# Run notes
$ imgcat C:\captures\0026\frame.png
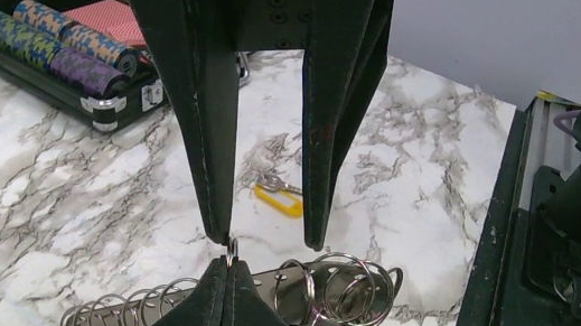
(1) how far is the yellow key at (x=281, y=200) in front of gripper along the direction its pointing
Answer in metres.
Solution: I'd say 0.172m.
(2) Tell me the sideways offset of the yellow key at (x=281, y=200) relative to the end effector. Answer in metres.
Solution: It comes to 0.035m to the right.
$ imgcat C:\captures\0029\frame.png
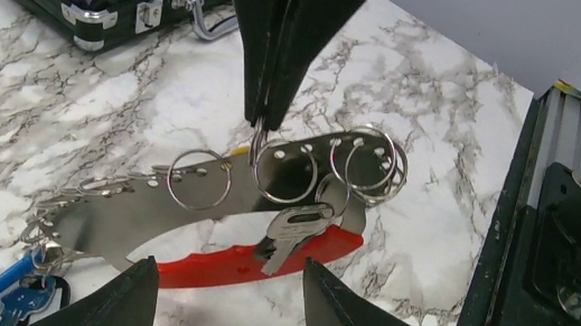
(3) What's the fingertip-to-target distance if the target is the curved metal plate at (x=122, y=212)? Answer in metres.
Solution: It measures 0.057m.
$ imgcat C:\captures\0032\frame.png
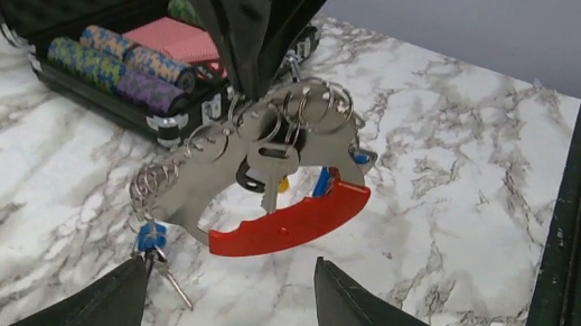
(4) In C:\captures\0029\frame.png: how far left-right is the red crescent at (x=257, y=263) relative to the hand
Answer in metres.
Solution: It's 0.011m to the right.
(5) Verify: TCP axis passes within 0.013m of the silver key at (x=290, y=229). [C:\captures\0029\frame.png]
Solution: No.
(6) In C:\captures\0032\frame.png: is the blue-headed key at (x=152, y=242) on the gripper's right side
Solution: No.
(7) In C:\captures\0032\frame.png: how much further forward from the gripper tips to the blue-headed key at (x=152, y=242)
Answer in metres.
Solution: That'd be 0.103m.
